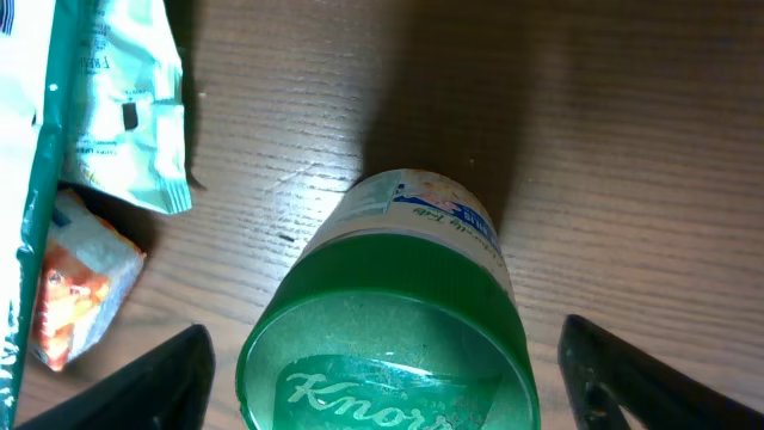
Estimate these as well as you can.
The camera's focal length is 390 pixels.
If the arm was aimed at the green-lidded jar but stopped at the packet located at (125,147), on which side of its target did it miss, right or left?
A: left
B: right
A
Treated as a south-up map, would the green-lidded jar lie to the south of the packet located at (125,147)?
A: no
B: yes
A
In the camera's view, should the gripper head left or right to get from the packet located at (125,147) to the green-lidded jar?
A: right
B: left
A
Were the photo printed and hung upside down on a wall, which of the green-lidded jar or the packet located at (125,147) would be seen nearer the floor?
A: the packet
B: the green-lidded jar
A
